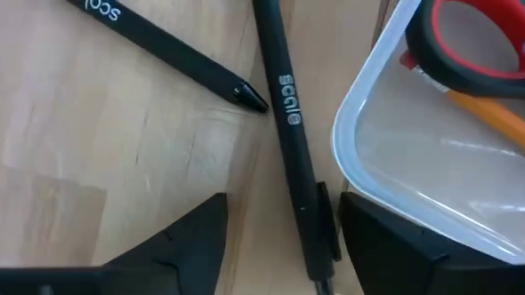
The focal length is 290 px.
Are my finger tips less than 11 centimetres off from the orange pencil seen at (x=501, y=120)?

yes

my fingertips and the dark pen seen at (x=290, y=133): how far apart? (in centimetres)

3.0 centimetres

